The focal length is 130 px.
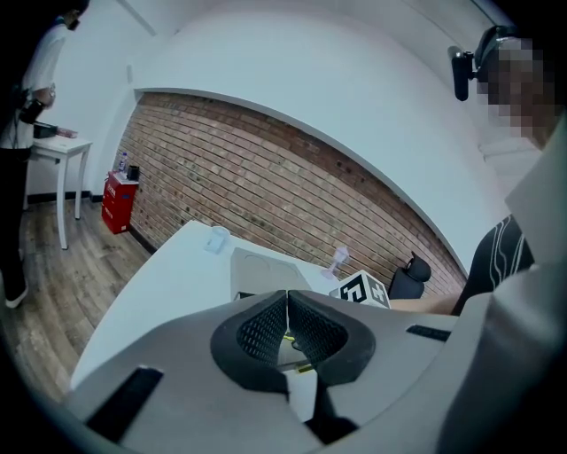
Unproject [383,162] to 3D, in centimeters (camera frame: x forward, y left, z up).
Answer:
(64.4, -58.9, 38.0)

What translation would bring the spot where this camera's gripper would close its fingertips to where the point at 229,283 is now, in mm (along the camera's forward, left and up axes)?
(204, 149, -93)

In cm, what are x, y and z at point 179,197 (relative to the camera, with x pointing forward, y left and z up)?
(85.5, 79.6, 22.3)

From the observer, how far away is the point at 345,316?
6.0cm

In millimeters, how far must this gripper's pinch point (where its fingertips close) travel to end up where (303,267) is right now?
561

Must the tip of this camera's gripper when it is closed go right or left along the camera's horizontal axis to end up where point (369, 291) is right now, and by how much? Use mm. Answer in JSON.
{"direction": "right", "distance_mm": 112}

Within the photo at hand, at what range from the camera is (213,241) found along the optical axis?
397 mm

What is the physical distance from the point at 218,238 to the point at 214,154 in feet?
2.290

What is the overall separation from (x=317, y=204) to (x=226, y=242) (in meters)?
0.592

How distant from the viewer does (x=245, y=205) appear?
847 mm

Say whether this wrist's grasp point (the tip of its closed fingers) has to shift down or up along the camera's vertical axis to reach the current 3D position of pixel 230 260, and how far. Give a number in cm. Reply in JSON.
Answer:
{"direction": "down", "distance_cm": 5.2}

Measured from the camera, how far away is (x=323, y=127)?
24.62 inches

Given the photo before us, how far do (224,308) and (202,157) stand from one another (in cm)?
105.7

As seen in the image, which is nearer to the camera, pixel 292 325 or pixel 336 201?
pixel 292 325

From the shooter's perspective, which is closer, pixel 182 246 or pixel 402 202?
pixel 182 246

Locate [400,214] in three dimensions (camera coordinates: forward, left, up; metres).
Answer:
(0.813, -0.875, 0.093)

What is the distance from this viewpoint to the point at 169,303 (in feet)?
0.587

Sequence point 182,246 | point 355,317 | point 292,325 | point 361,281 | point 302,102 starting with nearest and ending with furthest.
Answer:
point 355,317 → point 292,325 → point 361,281 → point 182,246 → point 302,102

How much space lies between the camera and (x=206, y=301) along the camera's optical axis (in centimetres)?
23.5

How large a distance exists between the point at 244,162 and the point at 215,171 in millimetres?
216

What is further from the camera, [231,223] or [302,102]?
[231,223]

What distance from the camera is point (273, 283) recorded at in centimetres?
33.2

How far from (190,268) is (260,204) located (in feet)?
2.018

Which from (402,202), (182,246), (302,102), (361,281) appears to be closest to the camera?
(361,281)

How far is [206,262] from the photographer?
1.098 feet

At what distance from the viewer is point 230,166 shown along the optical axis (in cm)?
80.8

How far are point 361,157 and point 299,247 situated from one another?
26.65 inches
